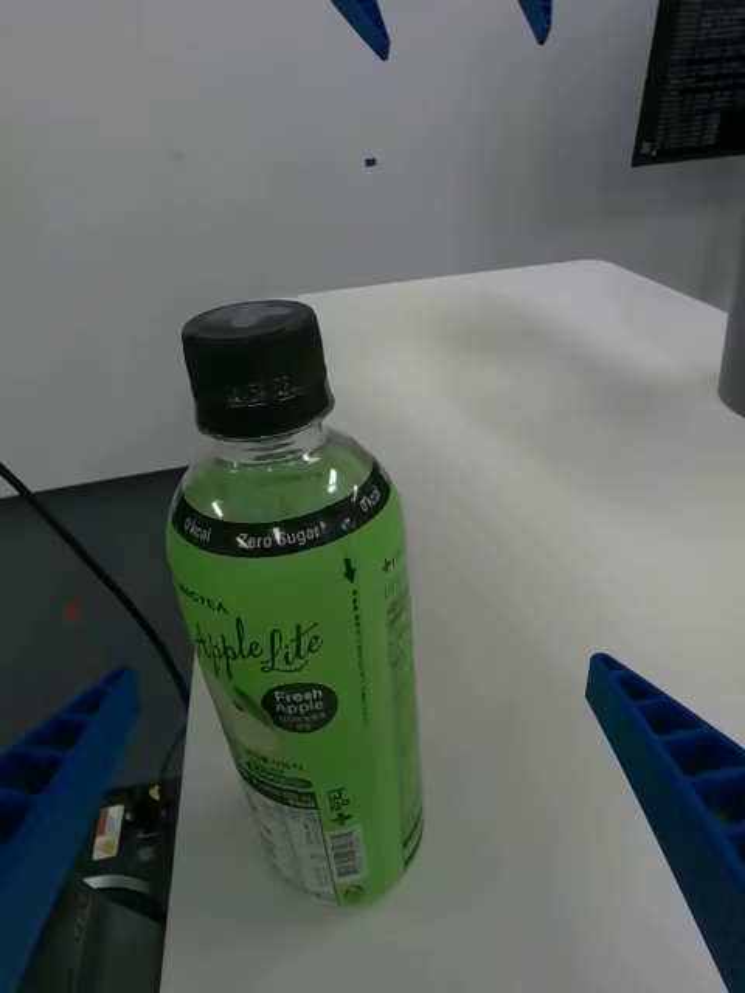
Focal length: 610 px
I'd like to know the width of the plastic bottle seen at <287, 567>.

~2.2in.

How far off is the plastic bottle seen at <287, 567> from whoever took this picture?

~5.2in.

